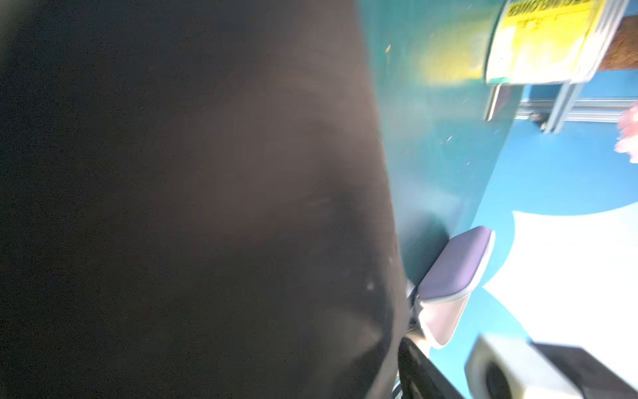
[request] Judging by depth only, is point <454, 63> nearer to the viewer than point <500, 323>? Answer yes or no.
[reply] yes
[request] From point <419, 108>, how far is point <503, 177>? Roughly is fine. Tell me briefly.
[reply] About 63 cm, straight-line.
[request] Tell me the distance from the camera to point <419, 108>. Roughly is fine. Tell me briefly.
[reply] Around 15 cm.
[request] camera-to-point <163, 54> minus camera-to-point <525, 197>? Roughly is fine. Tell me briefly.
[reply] Around -52 cm, I think.
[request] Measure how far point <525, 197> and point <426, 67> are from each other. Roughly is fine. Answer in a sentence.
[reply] That's roughly 64 cm.
